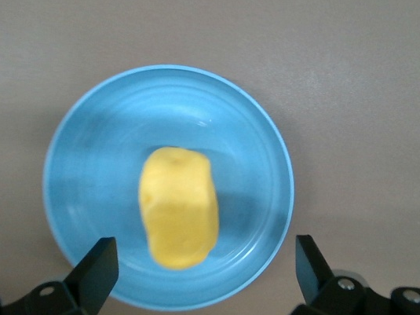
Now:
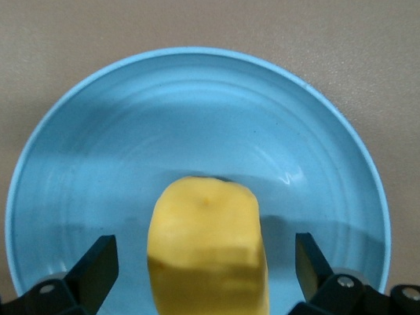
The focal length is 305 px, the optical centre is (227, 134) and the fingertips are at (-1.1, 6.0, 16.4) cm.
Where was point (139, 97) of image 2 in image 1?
[133, 97]
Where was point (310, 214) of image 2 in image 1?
[248, 175]
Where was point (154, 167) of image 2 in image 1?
[144, 144]
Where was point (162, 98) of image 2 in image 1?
[149, 97]
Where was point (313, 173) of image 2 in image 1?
[250, 147]
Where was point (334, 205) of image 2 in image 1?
[262, 169]
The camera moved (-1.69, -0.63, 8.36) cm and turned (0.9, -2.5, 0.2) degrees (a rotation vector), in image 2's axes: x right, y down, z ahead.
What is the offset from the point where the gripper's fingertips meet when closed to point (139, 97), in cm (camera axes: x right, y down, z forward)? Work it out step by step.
Match in image 1: (133, 97)
Lens distortion: small
Corrected for the turn = (133, 97) rotated by (-0.9, 2.5, -0.2) degrees = (147, 103)
Shift in x = 147 − 139 = 8 px, too small to triangulate
Depth ≈ 16.1 cm
Right of the camera = (x − centre x) × depth ÷ focal length = (139 − 227) × 16.1 ÷ 305 = -4.6 cm
Down from the camera = (y − centre y) × depth ÷ focal length = (97 − 134) × 16.1 ÷ 305 = -2.0 cm
Offset = (right, down, depth) − fingertips = (-4.6, -2.0, 16.1) − (-1.1, 6.0, 16.4) = (-3.5, -8.0, -0.3) cm
Would closing now pinch that exact spot? no
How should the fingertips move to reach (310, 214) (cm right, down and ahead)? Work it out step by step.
Match in image 1: (248, 175)
Lens distortion: small
Corrected for the turn = (248, 175) rotated by (-0.9, 2.5, -0.2) degrees = (262, 180)
Shift in x = 262 − 310 = -48 px
Pixels from centre = 262 − 227 = 35 px
Depth = (focal length × move right − pixels from centre × move ahead) ÷ shift = (305 × (-1.69) − 35 × 8.36) ÷ (-48) = (-515.45 − 292.6) ÷ (-48) = -808.05 ÷ (-48) = 16.8 cm
Right of the camera = (x − centre x) × depth ÷ focal length = (310 − 227) × 16.8 ÷ 305 = 4.6 cm
Down from the camera = (y − centre y) × depth ÷ focal length = (214 − 134) × 16.8 ÷ 305 = 4.4 cm
Offset = (right, down, depth) − fingertips = (4.6, 4.4, 16.8) − (-1.1, 6.0, 16.4) = (5.7, -1.6, 0.4) cm
Would closing now pinch that exact spot? no
